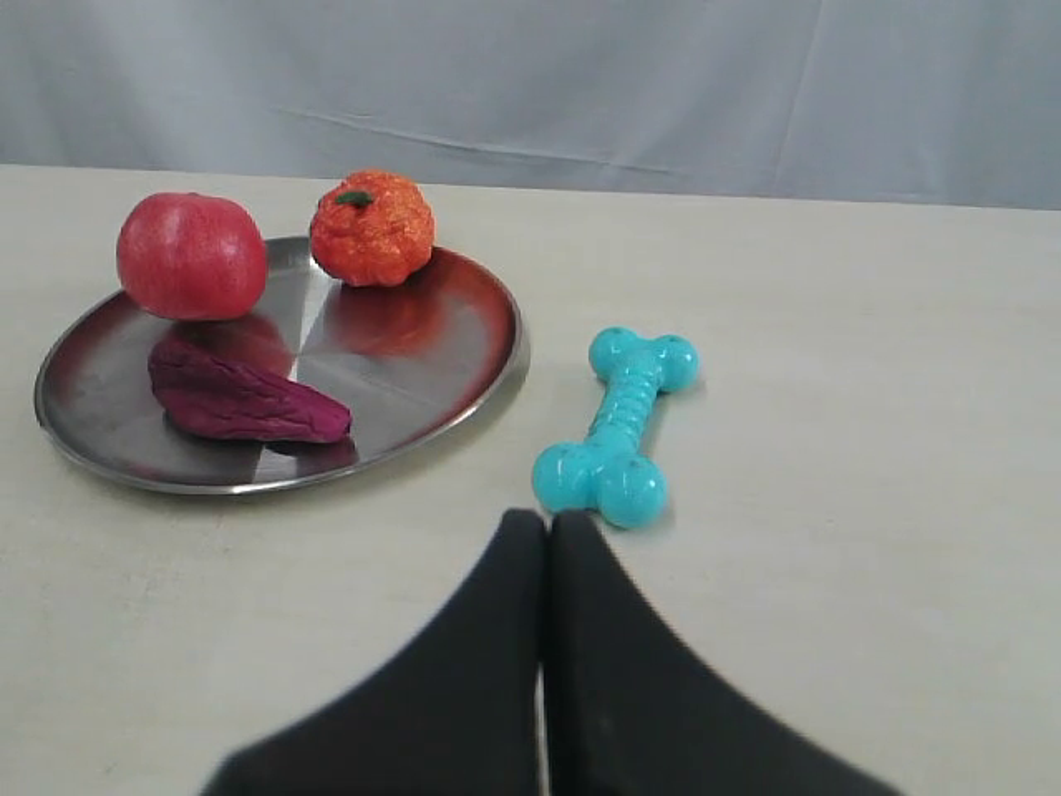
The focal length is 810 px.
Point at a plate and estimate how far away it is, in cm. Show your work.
Location: (415, 355)
Endpoints: (57, 444), (507, 289)
Span in pixels = sqrt((507 - 57)**2 + (444 - 289)**2) = 476 px
Physical span ~ 25.6 cm
Distance = focal length * physical span / span in pixels = 810 * 25.6 / 476 = 43.6 cm
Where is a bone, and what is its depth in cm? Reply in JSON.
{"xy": [599, 473], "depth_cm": 36.7}
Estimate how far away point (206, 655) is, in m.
0.316
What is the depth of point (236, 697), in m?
0.302
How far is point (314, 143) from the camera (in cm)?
114.5
